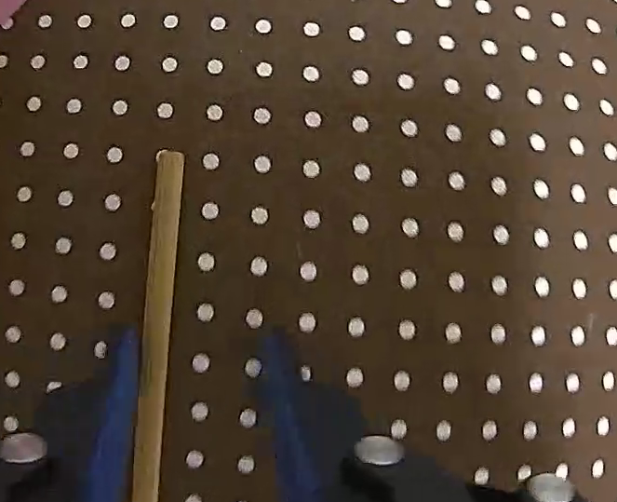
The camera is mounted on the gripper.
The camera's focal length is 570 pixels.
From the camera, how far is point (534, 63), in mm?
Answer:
138 millimetres.
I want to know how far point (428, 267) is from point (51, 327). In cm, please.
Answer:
9.0 centimetres.
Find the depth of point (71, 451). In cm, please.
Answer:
7.5 centimetres.
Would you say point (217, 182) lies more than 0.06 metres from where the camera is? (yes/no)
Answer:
Yes.
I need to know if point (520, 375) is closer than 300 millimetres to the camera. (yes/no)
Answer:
Yes.
